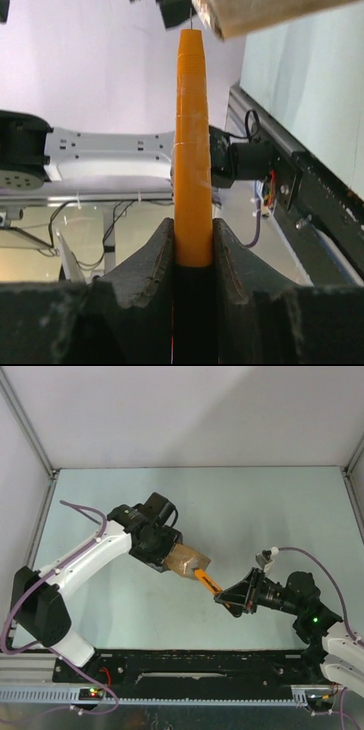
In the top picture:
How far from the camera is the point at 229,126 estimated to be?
31.28 inches

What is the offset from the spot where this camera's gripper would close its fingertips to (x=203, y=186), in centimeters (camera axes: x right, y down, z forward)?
(0.3, -1.6, -2.1)

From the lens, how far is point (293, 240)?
45.4 cm

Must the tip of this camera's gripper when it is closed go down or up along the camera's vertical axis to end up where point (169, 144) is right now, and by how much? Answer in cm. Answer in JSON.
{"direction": "up", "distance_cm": 7.2}

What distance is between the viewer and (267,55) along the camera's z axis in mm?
557

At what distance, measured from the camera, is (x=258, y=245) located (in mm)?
592

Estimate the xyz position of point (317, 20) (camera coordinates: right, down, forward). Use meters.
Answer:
(0.168, -0.201, 0.396)

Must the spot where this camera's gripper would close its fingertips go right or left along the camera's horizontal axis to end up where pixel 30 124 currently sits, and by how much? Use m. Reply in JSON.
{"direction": "left", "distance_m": 0.212}

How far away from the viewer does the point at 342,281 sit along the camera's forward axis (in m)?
0.339

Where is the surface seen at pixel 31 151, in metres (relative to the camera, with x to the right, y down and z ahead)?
(-0.200, -0.040, 0.442)

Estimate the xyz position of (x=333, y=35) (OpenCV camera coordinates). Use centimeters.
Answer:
(17.2, -16.7, 36.2)

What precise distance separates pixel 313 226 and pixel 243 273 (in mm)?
353

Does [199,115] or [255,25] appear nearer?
[199,115]

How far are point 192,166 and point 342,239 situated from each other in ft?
0.914

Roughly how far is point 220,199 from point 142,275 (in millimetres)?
820

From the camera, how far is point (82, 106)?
0.761 meters

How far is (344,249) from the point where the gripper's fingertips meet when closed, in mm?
262

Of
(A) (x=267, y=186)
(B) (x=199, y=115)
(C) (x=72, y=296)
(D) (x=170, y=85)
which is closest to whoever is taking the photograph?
(C) (x=72, y=296)

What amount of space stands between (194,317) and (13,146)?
1.348 feet

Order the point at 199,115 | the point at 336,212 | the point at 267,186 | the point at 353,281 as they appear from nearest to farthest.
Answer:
the point at 199,115, the point at 353,281, the point at 336,212, the point at 267,186

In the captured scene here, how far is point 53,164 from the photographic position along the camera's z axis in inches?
17.44

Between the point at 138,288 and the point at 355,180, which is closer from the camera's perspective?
the point at 138,288

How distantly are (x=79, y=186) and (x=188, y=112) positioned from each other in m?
0.762

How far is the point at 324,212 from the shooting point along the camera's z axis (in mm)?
378

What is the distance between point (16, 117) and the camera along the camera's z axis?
0.450 m

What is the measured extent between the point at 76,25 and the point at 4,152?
14.82 inches

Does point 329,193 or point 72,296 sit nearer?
point 72,296
